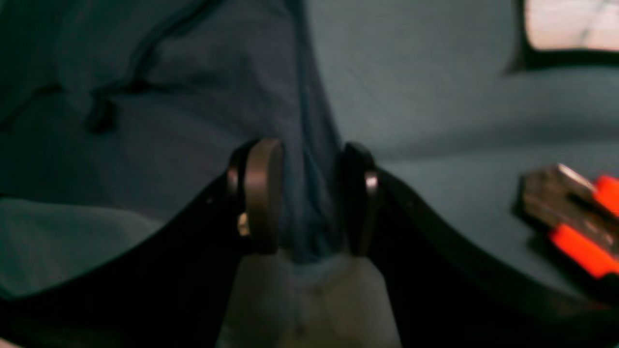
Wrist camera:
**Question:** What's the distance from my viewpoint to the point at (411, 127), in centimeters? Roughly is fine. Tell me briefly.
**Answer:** 12 cm.

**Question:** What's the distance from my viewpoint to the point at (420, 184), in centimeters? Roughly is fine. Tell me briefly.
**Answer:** 12 cm.

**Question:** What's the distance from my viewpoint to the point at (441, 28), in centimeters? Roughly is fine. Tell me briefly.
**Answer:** 11 cm.

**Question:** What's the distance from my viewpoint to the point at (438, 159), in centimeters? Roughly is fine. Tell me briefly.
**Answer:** 11 cm.

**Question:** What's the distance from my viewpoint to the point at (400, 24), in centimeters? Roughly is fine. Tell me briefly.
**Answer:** 11 cm.

